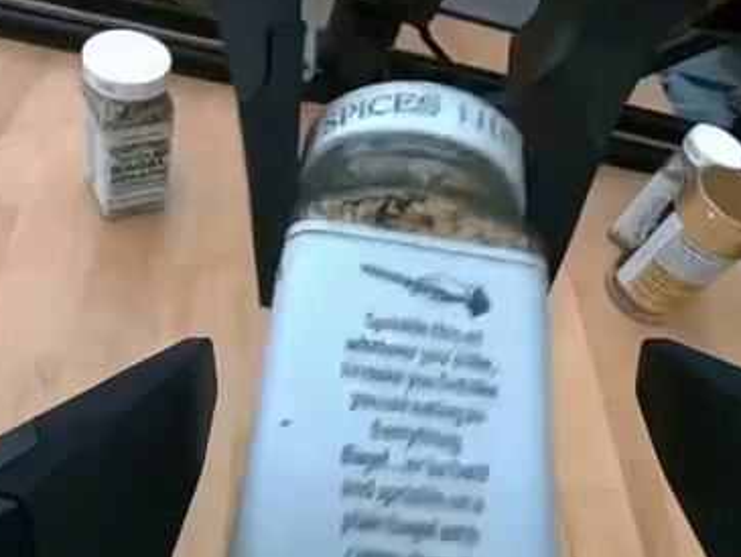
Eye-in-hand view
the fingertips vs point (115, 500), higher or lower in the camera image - Higher
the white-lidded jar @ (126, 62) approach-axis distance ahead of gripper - 26.2 centimetres
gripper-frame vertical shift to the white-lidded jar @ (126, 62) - Up: 3.7 centimetres
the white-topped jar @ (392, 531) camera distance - 7.8 centimetres
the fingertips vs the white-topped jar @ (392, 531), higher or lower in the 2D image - Higher
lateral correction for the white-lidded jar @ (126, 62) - Left
